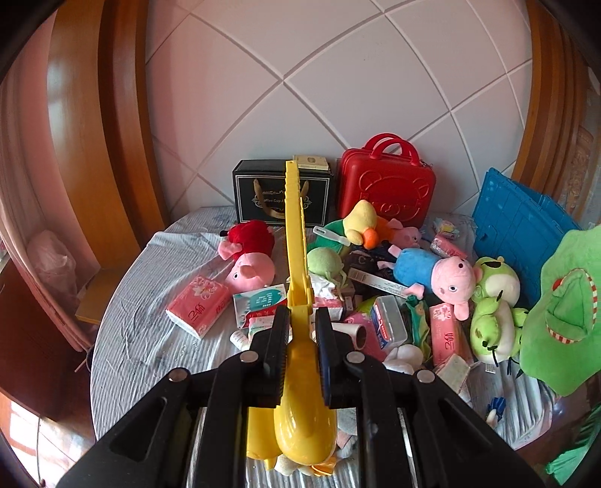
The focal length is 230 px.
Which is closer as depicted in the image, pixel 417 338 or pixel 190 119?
pixel 417 338

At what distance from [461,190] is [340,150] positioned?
0.581 metres

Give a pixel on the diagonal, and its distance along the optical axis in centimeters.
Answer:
(314, 113), 62.0 centimeters

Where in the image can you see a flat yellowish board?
(94, 297)

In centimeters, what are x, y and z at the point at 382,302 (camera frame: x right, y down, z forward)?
(13.6, 8.0, 36.0)

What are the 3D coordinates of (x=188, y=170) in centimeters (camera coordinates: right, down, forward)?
(-39.1, -29.5, 70.8)

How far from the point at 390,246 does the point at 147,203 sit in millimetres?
753

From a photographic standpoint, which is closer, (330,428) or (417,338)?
(330,428)

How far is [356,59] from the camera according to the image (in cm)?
49.9

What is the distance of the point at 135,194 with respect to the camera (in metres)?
0.617

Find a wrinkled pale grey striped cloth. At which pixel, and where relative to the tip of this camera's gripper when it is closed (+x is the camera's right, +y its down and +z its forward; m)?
(150, 338), offset (-0.317, 0.144, 0.263)

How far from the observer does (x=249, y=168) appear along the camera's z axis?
61.0 cm

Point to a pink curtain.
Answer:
(15,169)

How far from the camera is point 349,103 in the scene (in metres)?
0.598

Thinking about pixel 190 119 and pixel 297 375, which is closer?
pixel 297 375

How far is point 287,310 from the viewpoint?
113mm

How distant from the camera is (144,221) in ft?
2.257

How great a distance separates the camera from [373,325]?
389 millimetres

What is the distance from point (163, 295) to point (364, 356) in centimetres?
53.3

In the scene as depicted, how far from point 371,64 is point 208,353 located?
2.879 feet

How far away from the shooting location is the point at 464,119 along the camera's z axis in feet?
1.957

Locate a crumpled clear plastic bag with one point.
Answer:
(53, 259)
